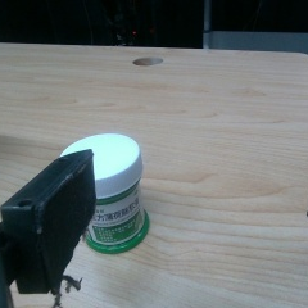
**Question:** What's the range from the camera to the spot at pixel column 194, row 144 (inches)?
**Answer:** 9.5 in

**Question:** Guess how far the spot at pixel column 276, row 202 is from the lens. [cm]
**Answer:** 17.6 cm

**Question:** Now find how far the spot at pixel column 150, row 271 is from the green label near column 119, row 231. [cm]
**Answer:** 2.6 cm

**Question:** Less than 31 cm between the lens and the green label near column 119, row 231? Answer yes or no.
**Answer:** yes

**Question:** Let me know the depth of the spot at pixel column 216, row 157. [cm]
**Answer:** 22.2 cm

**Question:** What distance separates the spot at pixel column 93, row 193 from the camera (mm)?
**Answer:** 95 mm

